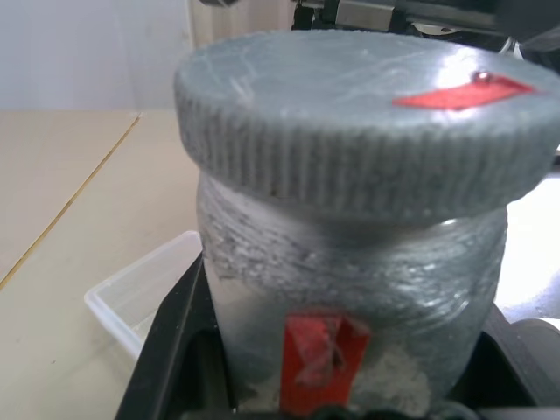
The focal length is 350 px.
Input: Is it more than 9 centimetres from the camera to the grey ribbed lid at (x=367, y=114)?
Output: No.
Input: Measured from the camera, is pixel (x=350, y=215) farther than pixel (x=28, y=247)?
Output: No.
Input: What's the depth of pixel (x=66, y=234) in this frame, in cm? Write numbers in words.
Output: Thirty-four centimetres.
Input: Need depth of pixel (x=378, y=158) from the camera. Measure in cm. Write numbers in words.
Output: Five centimetres.
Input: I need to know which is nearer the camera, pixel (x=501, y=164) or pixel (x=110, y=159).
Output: Pixel (x=501, y=164).
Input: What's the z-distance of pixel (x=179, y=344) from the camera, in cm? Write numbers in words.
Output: Six centimetres.
